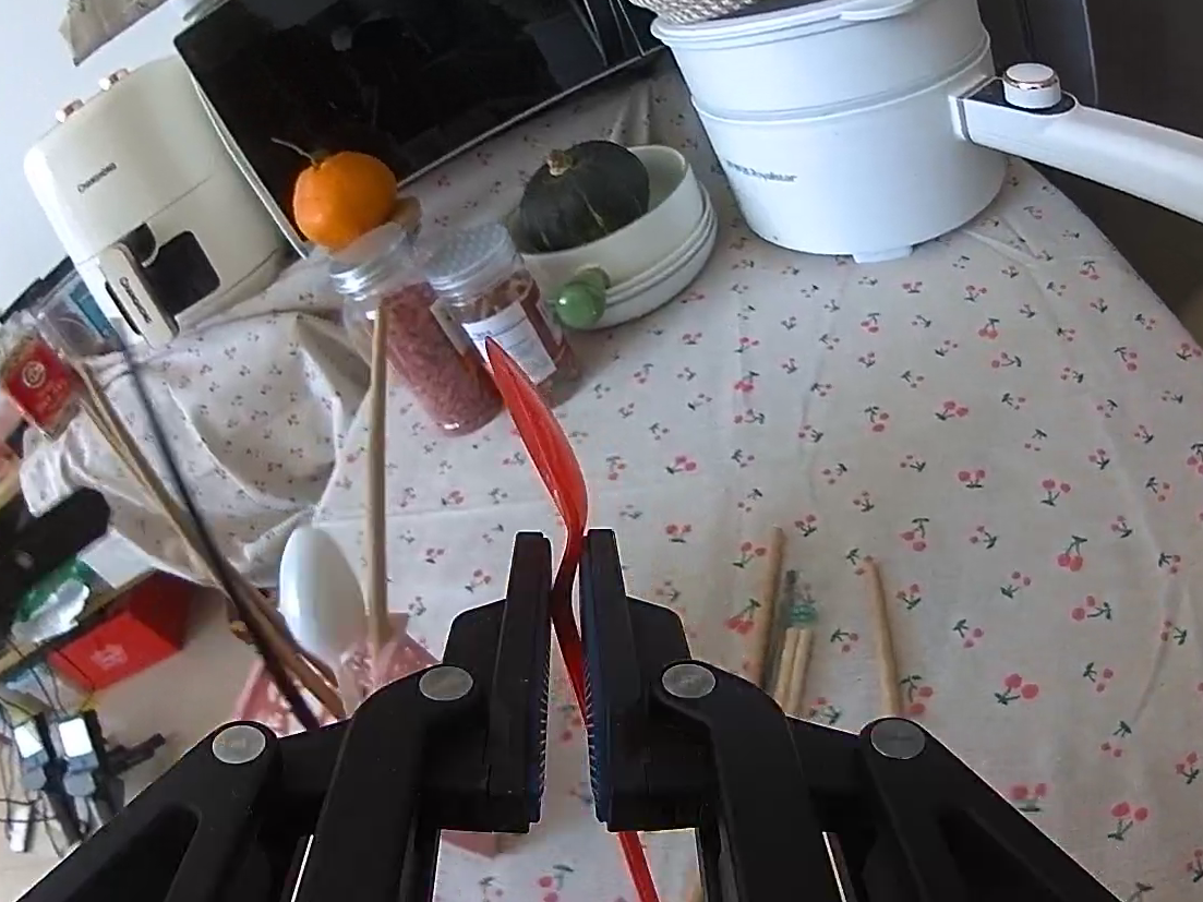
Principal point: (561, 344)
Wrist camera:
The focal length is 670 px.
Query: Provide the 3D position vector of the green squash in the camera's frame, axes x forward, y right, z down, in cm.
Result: 45.4, 1.3, -12.7
